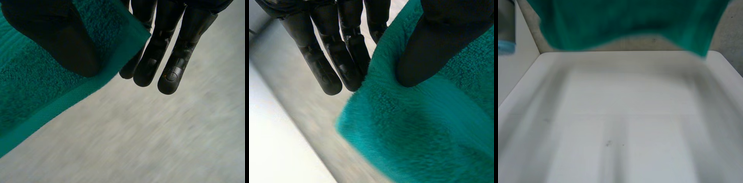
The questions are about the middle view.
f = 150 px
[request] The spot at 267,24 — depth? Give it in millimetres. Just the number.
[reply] 1113
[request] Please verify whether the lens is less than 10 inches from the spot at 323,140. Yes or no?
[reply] no
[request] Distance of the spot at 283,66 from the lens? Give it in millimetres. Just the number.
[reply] 916
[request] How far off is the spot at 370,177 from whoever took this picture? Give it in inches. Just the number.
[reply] 21.2
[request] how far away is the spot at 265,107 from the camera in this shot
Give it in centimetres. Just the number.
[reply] 78.0
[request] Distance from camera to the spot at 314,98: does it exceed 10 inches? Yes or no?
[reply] yes
